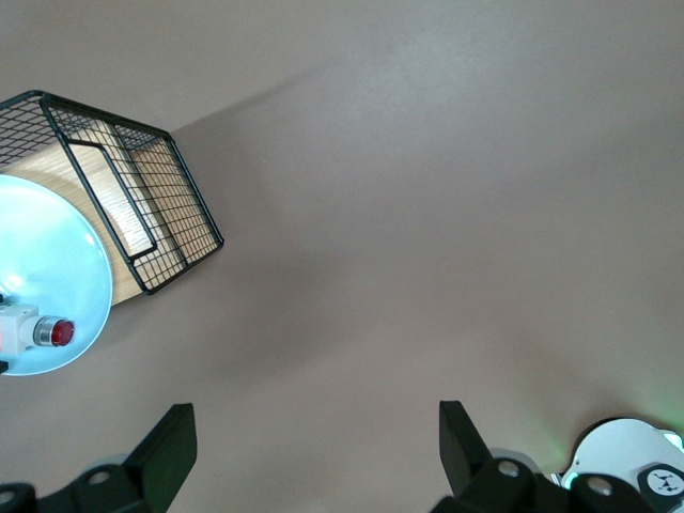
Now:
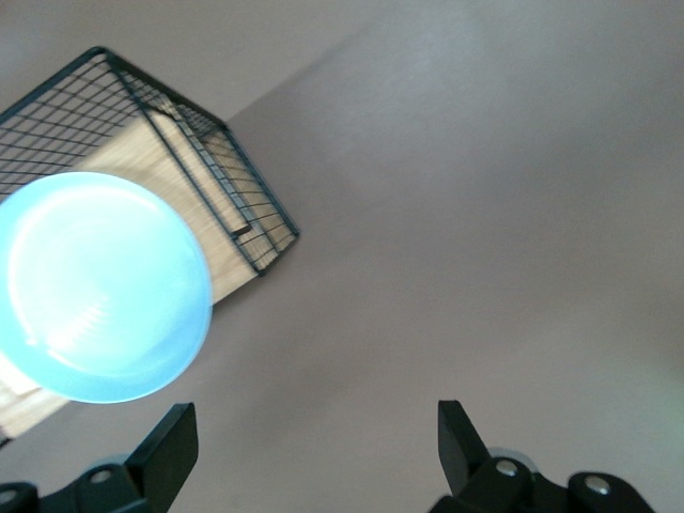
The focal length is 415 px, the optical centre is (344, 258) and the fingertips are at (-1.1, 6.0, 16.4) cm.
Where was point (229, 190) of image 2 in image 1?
[144, 211]
